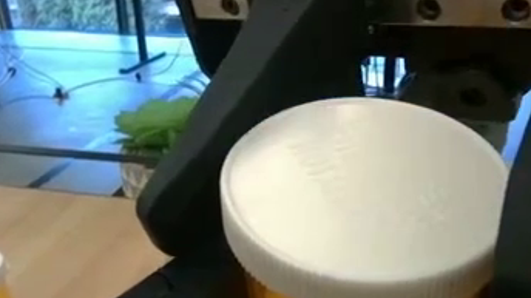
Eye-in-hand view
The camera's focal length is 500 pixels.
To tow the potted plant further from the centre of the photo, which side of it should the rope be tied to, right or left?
left
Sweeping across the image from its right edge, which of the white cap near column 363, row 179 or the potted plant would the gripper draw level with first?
the white cap
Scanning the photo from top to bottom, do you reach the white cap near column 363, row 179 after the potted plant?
yes
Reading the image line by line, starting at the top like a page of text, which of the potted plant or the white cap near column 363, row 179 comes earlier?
the potted plant
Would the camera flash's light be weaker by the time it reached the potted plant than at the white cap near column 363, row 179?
yes
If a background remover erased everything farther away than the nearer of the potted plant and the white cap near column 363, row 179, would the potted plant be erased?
yes
